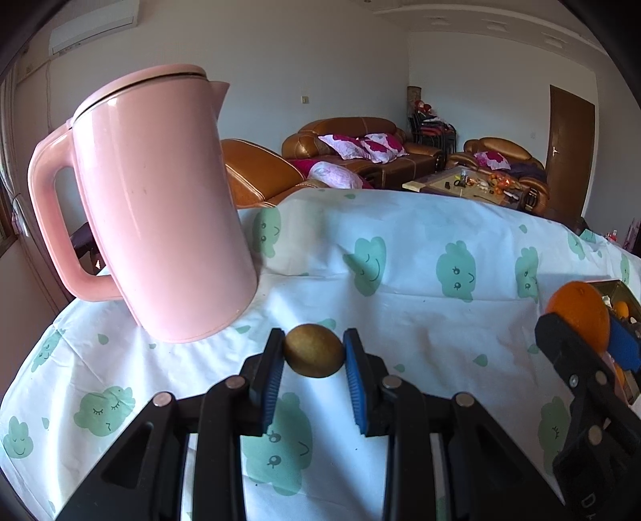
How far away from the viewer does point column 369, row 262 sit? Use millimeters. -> 235 mm
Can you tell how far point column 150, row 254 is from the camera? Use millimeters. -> 148 mm
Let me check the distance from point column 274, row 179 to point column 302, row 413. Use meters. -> 0.983 m
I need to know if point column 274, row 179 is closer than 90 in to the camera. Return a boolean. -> true
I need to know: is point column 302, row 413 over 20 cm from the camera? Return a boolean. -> false
